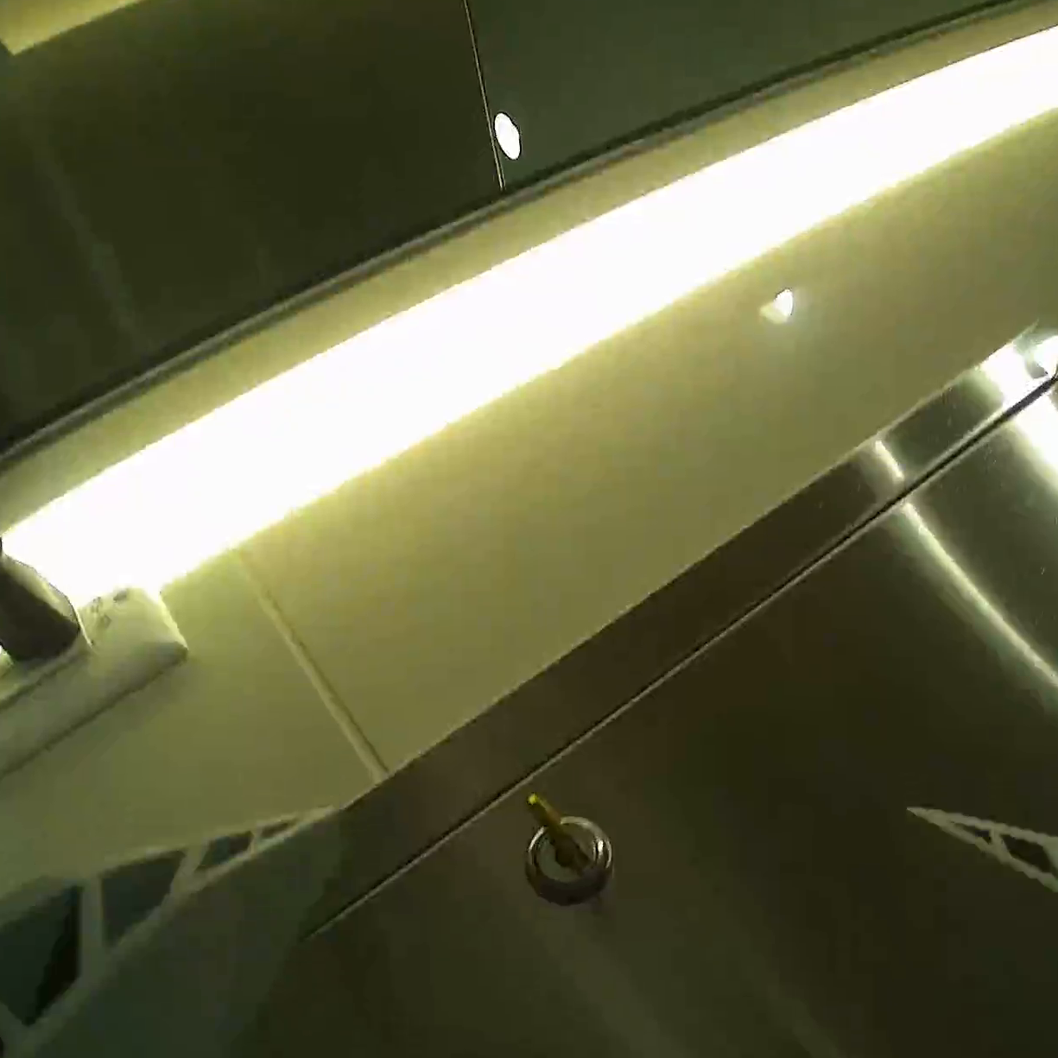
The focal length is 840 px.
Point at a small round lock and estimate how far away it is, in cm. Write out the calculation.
Position in the image: (570, 854)
Edges: (568, 905), (569, 816)
Span in pixels = √((569 - 568)² + (905 - 816)²) = 89 px
Actual span ≈ 2.2 cm
Depth = focal length × actual span / span in pixels = 840 × 2.2 / 89 = 20.8 cm
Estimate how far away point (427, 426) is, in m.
0.336
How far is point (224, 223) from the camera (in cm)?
74.5
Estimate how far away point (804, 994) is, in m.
0.194
